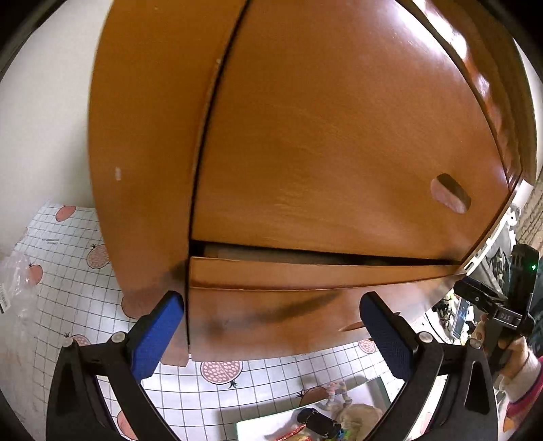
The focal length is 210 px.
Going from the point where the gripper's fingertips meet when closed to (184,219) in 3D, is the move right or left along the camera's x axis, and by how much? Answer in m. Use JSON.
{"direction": "left", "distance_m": 0.039}

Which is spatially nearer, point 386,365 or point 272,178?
point 272,178

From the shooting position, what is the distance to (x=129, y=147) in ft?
0.202

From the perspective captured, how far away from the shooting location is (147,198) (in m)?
0.078

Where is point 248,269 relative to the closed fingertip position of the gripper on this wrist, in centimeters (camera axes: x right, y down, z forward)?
(-1.2, -1.5, -1.8)

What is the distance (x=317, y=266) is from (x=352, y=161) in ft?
0.216

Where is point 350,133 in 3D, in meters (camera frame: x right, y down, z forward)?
(0.035, -0.044, 0.080)

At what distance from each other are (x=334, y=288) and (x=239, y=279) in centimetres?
6.7

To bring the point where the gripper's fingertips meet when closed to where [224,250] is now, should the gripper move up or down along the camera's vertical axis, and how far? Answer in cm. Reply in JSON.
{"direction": "up", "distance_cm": 2.5}

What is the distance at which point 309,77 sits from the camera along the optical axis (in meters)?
0.061

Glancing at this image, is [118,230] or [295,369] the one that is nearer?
[118,230]

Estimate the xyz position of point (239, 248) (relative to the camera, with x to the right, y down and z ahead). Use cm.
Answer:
(-1.7, 0.9, 11.3)

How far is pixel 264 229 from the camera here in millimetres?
106

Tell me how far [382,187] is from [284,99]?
0.239ft

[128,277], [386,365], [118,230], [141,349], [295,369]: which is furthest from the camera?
[386,365]

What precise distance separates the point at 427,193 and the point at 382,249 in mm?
56

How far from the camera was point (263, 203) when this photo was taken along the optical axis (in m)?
0.096

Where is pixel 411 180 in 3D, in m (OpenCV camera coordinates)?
(0.087, -0.032, 0.104)

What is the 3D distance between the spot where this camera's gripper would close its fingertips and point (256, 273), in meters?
0.022

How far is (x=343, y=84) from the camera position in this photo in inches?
2.55

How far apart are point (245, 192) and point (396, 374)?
0.107m

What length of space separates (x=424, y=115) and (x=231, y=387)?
379 millimetres

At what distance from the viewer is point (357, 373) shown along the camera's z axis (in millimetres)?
324

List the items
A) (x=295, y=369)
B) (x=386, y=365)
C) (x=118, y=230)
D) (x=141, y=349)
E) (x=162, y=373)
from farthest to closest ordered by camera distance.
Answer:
(x=386, y=365) → (x=295, y=369) → (x=162, y=373) → (x=118, y=230) → (x=141, y=349)

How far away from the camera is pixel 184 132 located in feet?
0.213

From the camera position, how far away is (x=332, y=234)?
119 millimetres
